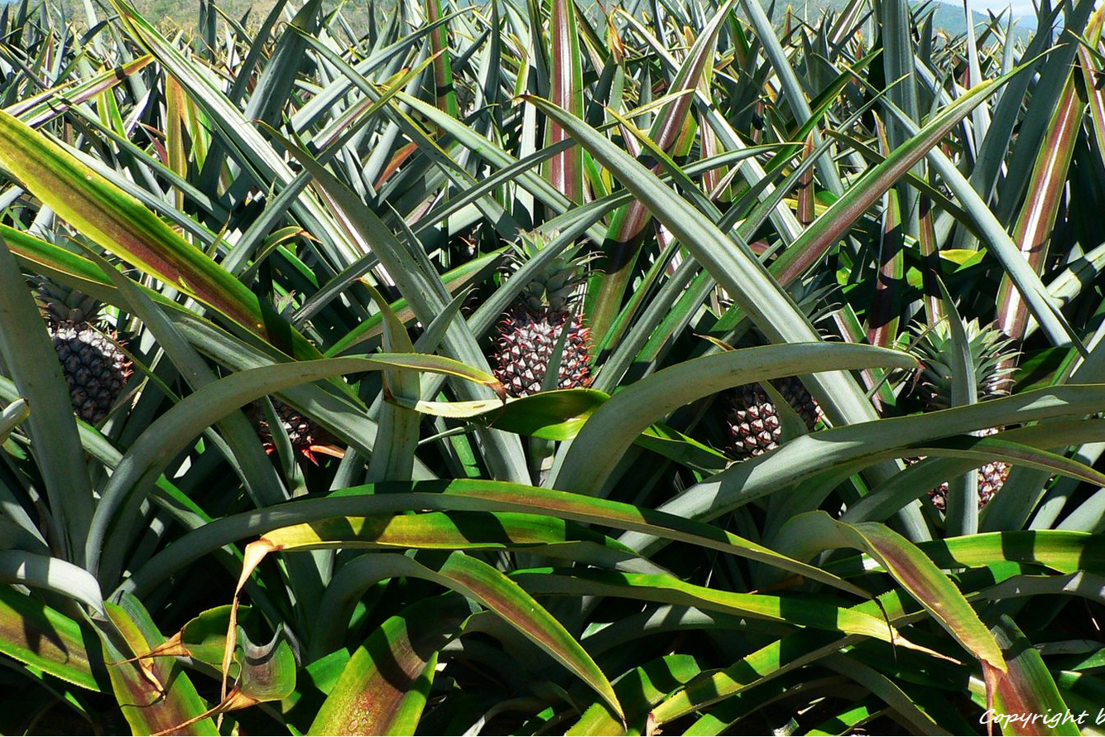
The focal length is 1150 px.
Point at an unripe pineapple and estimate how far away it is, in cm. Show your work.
Pixel: (987, 388)
Edges: (963, 325), (980, 506)
Span in pixels = sqrt((980 - 963)**2 + (506 - 325)**2) = 182 px
Real span ~ 25.4 cm
Distance from the camera = focal length * real span / span in pixels = 1150 * 25.4 / 182 = 160.5 cm
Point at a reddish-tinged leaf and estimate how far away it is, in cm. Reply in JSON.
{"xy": [117, 219], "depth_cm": 138.0}
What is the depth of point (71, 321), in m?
1.656
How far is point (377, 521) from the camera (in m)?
1.341
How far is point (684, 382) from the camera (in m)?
1.240
